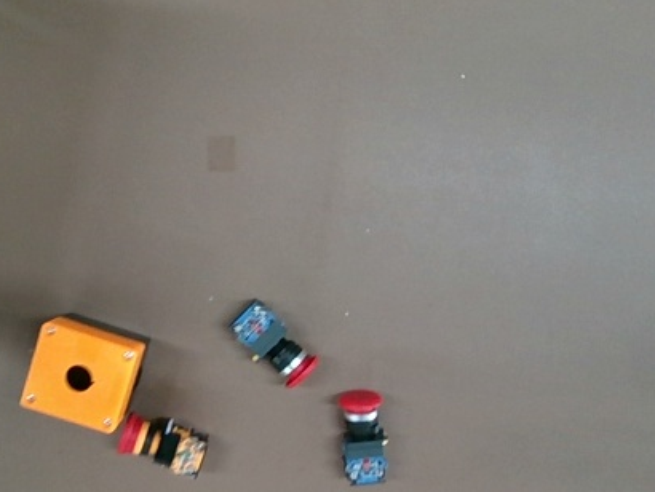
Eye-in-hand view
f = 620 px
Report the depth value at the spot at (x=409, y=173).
About 552 millimeters
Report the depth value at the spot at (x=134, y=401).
About 529 millimeters
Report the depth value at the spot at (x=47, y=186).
About 515 millimeters
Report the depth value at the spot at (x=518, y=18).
About 558 millimeters
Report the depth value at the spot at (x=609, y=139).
About 571 millimeters
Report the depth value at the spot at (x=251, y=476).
About 544 millimeters
